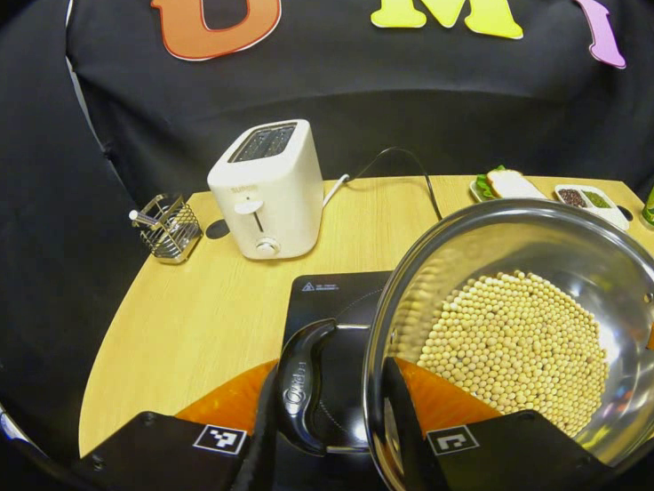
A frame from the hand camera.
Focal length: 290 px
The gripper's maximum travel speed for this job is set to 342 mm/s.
(1) Let me know how far beyond the spot at x=394, y=393 the white toaster at x=269, y=187 sits along the viewing direction. A rough figure will do.
Solution: 0.22 metres
(2) What depth does the camera see the spot at x=413, y=221 at? A rough figure will do.
Solution: 0.44 metres
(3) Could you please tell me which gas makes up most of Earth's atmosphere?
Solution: Nitrogen makes up most of Earth's atmosphere.
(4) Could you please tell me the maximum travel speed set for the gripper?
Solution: The gripper's maximum travel speed is set to 342 mm/s.
(5) For this image, determine the depth of the spot at x=115, y=204. A rough figure will do.
Solution: 0.59 metres
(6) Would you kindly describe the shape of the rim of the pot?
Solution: The rim of the pot is round.
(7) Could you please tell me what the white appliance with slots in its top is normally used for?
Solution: Toasting bread
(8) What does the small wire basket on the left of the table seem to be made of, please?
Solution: Metal
